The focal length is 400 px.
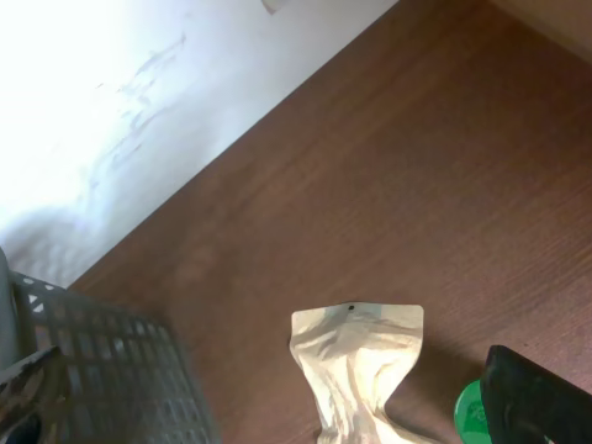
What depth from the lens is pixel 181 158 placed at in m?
0.59

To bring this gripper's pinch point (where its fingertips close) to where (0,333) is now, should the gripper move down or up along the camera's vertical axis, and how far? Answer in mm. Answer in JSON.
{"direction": "down", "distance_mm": 50}

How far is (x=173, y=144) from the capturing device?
1.851 feet

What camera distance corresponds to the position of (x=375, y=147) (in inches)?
20.67

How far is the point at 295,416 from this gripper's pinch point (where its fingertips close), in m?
0.41

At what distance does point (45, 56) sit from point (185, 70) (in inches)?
6.01

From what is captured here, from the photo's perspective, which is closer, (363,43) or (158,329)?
(158,329)

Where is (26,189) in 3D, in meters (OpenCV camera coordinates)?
(-0.344, -0.042, 0.493)

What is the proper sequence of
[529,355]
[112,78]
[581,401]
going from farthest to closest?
1. [112,78]
2. [529,355]
3. [581,401]

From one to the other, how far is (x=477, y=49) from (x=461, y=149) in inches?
5.54

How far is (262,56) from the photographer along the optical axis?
1.734 ft

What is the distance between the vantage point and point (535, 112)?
1.508 feet

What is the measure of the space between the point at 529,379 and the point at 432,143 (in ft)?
1.49

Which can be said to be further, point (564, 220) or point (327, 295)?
point (327, 295)

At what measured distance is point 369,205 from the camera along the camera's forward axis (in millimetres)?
502

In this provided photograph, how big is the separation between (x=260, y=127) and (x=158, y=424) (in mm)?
419

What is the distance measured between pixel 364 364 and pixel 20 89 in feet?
1.48

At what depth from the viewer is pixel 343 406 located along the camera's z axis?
41.0cm

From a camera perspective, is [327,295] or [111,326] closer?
[111,326]

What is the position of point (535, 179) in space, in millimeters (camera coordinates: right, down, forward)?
(257, -46, 438)

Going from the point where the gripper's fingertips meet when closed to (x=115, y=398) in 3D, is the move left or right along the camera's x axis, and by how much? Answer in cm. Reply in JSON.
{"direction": "left", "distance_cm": 16.5}

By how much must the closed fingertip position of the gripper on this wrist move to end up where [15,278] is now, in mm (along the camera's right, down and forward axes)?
(-229, 12, 226)

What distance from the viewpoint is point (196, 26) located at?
0.45 m

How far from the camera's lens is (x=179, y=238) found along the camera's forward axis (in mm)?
606

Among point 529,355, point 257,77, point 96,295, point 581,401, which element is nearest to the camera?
point 581,401

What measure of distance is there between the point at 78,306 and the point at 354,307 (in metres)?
0.30

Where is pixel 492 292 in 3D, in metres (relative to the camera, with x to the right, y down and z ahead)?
(0.202, 0.073, 0.419)
